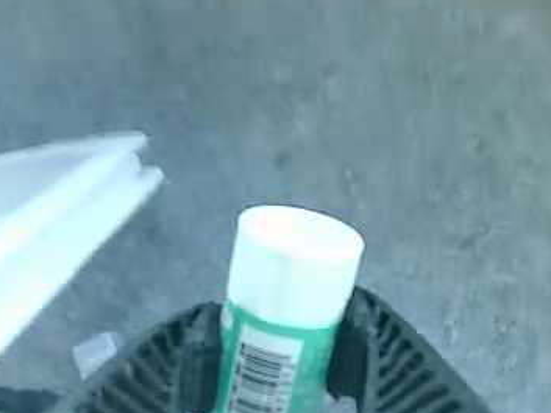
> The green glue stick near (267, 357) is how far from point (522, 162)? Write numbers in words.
nineteen centimetres
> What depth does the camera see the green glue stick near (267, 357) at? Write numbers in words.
twelve centimetres
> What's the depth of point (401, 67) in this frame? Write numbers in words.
thirty centimetres
